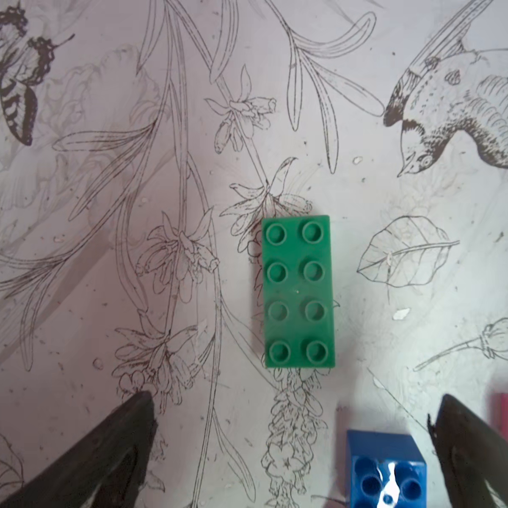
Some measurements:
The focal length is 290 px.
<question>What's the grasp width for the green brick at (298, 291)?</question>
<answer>about 3.1 cm</answer>
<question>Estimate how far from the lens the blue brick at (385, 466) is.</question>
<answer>about 12.1 cm</answer>
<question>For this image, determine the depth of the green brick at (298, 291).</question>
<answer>about 12.7 cm</answer>
